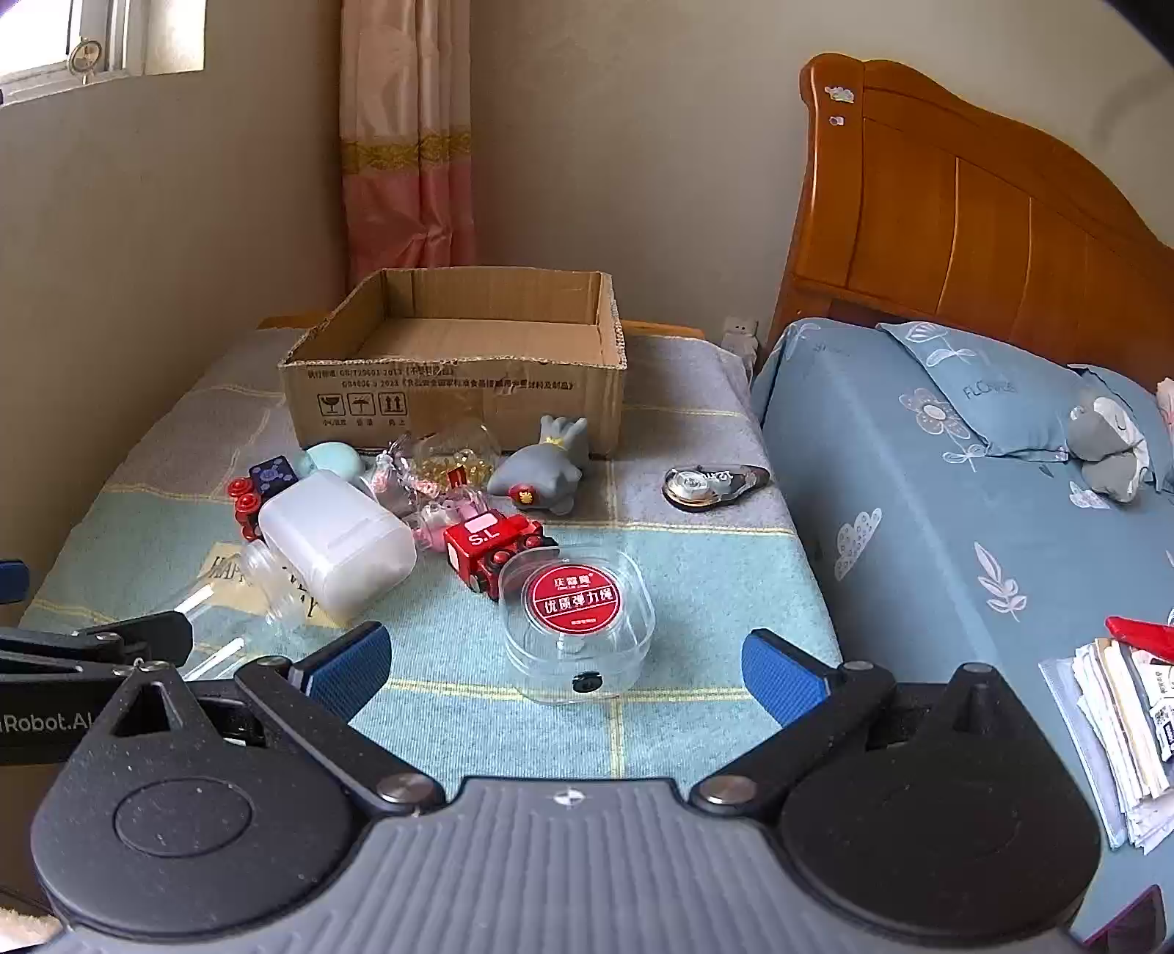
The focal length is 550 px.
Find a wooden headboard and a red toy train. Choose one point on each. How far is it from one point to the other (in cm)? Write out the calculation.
Wooden headboard: pixel (943, 210), depth ≈ 85.5 cm
Red toy train: pixel (483, 544), depth ≈ 30.3 cm
Offset in the image plane ≈ 109.3 cm
Depth offset = 85.5 - 30.3 = 55.2 cm
Distance = √(offset in the image plane² + depth offset²) = √(109.3² + 55.2²) = 122.4 cm
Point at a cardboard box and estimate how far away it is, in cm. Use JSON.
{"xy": [470, 343], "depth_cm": 52.9}
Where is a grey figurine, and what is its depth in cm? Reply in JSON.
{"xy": [540, 475], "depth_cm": 33.6}
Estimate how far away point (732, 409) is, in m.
0.49
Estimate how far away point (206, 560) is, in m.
0.31
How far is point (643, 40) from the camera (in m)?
0.83
